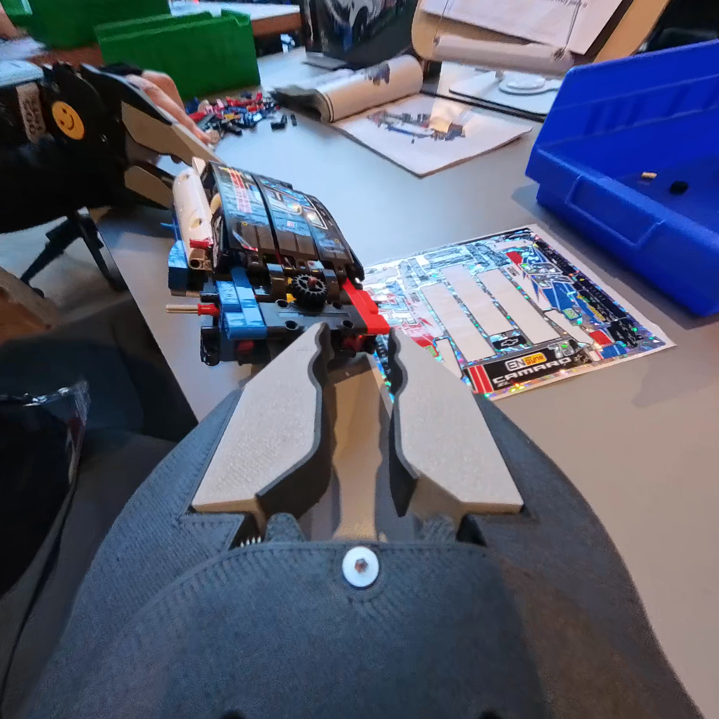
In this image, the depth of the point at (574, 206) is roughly 26 centimetres.
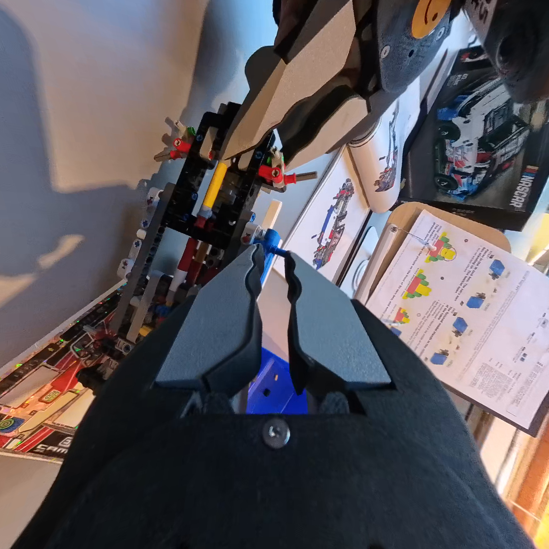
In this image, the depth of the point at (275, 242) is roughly 16 centimetres.
